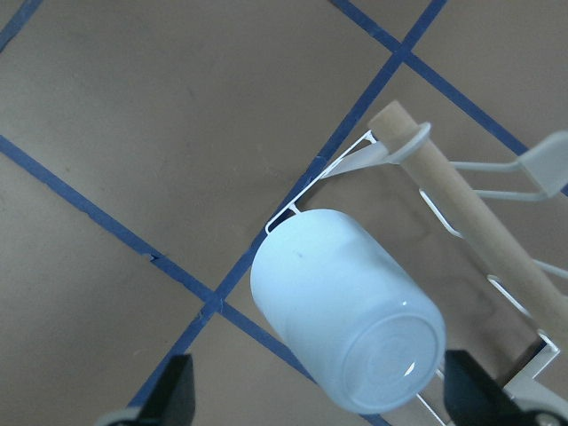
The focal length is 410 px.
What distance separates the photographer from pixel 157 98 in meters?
0.308

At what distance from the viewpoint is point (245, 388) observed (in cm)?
31.8

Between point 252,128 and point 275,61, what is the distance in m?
0.053

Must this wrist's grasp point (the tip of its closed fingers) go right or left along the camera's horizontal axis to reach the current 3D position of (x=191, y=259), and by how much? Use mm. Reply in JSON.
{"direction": "left", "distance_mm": 83}

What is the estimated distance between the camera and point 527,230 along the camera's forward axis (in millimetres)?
328

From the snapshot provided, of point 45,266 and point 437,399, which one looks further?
point 437,399

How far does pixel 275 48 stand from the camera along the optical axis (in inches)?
12.31

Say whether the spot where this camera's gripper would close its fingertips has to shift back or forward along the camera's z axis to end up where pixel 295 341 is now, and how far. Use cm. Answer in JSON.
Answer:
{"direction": "forward", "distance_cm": 2.8}

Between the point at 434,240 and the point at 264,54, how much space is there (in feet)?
0.635

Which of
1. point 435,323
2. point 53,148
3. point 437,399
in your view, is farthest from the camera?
point 437,399

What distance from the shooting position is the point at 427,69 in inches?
12.61

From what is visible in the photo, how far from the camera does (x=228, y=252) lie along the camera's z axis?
1.032ft

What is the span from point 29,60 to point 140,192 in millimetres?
125

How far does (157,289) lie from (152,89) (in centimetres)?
15.0

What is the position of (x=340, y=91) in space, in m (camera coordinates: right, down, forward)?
(0.042, -0.093, 0.317)

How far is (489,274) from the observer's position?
32.7 centimetres

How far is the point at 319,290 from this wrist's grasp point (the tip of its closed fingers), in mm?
32

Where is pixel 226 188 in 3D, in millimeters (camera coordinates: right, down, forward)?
(-45, -19, 313)

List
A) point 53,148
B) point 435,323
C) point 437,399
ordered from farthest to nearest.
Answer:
point 437,399 → point 53,148 → point 435,323

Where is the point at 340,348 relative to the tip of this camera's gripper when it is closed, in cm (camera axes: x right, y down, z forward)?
(1.0, -0.5, 0.2)

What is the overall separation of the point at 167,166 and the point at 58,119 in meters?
0.086

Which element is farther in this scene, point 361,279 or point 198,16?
point 198,16

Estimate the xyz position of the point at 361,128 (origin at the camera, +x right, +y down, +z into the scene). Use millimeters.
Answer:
(58, -65, 318)

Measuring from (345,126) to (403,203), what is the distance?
75 millimetres

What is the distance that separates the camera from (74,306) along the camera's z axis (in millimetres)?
308

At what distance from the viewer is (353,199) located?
12.53 inches

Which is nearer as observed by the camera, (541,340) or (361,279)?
(361,279)
